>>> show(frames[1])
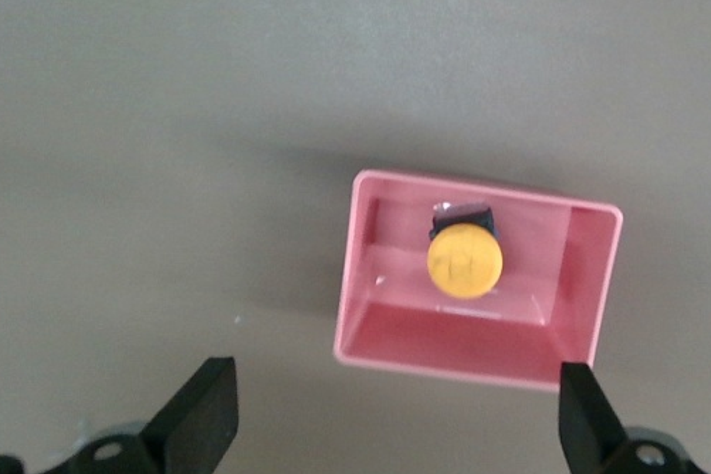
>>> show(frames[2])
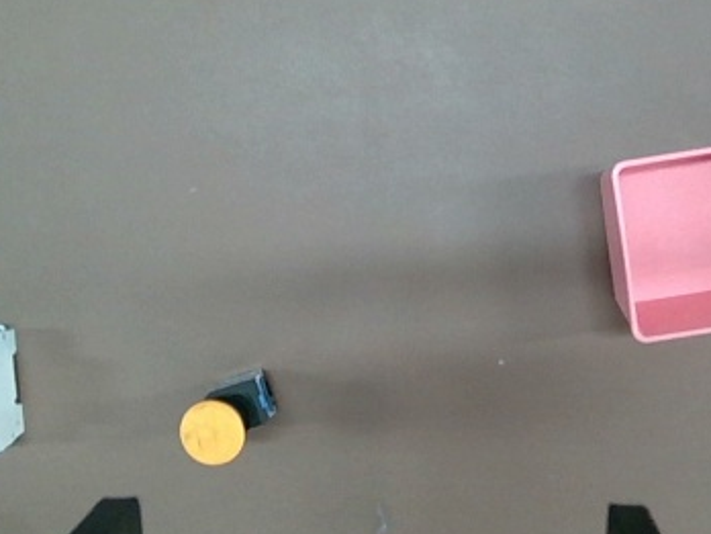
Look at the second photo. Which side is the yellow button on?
left
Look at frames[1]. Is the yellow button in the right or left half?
right
